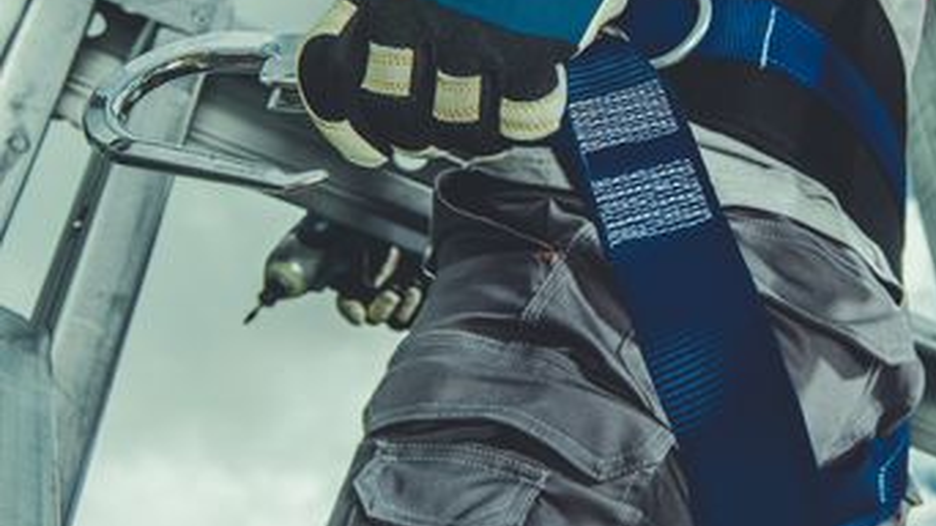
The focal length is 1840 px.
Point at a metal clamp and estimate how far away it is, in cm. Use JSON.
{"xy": [187, 64], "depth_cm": 100.8}
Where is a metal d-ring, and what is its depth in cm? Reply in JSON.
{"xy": [696, 26], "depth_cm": 99.7}
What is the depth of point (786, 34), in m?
1.020
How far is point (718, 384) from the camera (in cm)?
87.4
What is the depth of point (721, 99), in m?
1.003
